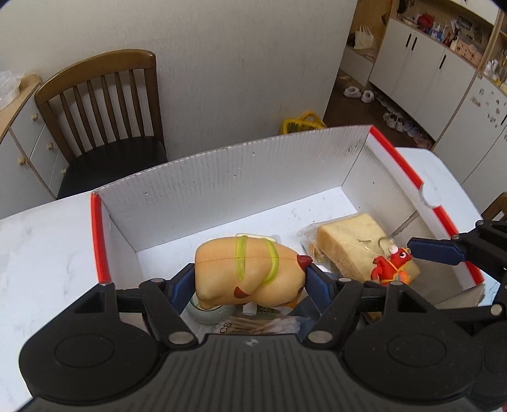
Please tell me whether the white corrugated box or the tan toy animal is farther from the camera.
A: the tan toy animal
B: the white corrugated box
B
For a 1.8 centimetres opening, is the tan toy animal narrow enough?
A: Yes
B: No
B
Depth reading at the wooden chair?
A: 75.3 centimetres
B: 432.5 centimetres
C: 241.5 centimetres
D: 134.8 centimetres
A
